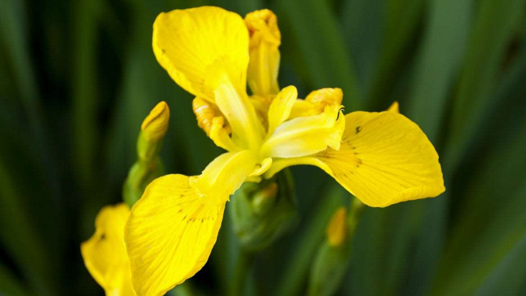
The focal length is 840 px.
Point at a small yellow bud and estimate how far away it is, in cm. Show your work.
Position in the image: (156, 122)
Edges: (149, 140), (165, 101)
Apparent size = √((165 - 149)² + (140 - 101)²) = 42 px
Actual size ≈ 1.3 cm
Depth = focal length · actual size / apparent size = 840 · 1.3 / 42 = 26.0 cm
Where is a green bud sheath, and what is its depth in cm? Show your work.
Position in the image: (147, 154)
Edges: (130, 207), (163, 101)
Apparent size = √((163 - 130)² + (207 - 101)²) = 111 px
Actual size ≈ 3.7 cm
Depth = focal length · actual size / apparent size = 840 · 3.7 / 111 = 28.0 cm
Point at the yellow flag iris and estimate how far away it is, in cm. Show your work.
Position in the image: (259, 141)
Edges: (135, 204), (408, 119)
Apparent size = √((408 - 135)² + (204 - 119)²) = 286 px
Actual size ≈ 9.0 cm
Depth = focal length · actual size / apparent size = 840 · 9.0 / 286 = 26.4 cm
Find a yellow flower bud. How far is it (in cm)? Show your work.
Position in the image: (263, 51)
Edges: (262, 9), (265, 95)
Apparent size = √((265 - 262)² + (95 - 9)²) = 86 px
Actual size ≈ 2.9 cm
Depth = focal length · actual size / apparent size = 840 · 2.9 / 86 = 28.3 cm
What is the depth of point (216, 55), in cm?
28.1
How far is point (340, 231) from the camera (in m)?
0.297
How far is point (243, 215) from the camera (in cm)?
28.2
